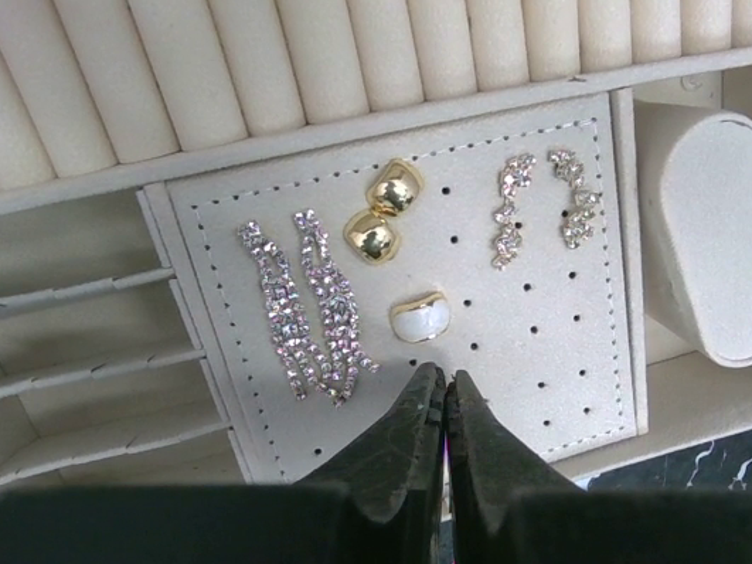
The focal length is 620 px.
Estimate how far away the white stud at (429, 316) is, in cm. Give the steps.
Real size: about 1.4 cm
Endpoints: (393, 329), (449, 310)
Apparent size = sqrt((449 - 393)^2 + (329 - 310)^2) = 59 px
Distance = focal length * real size / apparent size = 620 * 1.4 / 59 = 14.7 cm
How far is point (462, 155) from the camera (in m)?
0.140
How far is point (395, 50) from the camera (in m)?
0.134
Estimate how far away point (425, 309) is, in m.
0.144
